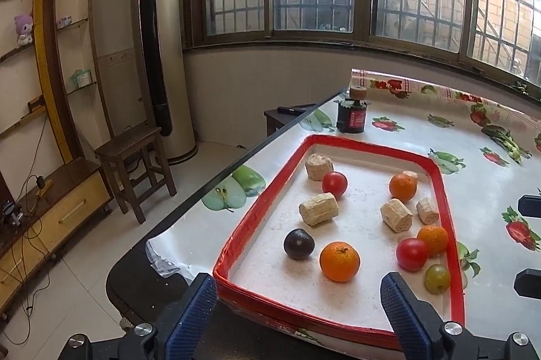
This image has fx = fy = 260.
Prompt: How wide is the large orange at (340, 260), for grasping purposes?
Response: Approx. 3.5 cm

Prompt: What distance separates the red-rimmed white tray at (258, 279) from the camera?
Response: Approx. 22.1 cm

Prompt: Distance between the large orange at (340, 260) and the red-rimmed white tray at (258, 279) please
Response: Approx. 7.3 cm

